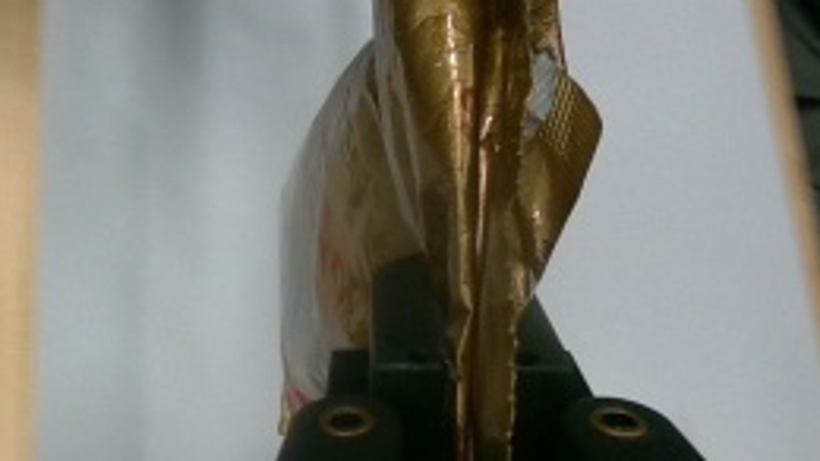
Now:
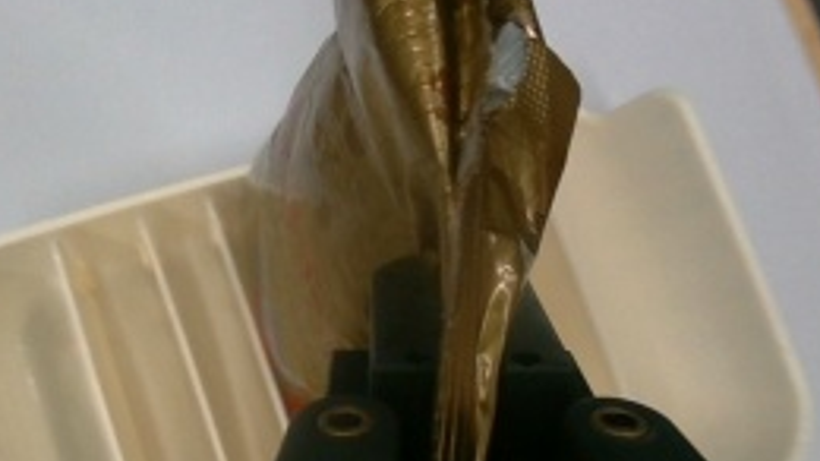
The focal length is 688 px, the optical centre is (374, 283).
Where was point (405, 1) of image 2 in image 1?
moved
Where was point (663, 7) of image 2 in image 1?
[749, 384]
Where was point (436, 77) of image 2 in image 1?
moved
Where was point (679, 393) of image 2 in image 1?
out of view
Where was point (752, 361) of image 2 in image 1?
out of view
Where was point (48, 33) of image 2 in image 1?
hidden
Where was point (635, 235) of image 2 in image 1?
out of view
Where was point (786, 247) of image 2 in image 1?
out of view
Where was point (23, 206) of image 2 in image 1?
hidden
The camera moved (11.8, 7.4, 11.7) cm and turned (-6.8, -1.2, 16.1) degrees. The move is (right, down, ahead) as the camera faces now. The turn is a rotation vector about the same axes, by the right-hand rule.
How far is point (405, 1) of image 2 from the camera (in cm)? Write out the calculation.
Match in image 1: it moved, so can't triangulate
Depth ≈ 8.1 cm
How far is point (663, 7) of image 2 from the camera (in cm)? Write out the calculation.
Match in image 1: (749, 384)
Lens distortion: small
Without the rotation = (749, 384) rotated by (6.8, 1.2, -16.1) degrees = (769, 193)
Parallax in y = 193 − 7 = 186 px
Pixels from centre = 193 − 283 = -90 px
Depth = (focal length × move down − pixels from centre × move ahead) / parallax = (688 × 7.4 − (-90) × 11.7) / 186 = (5091.2 − (-1053)) / 186 = 6144.2 / 186 = 33.0 cm
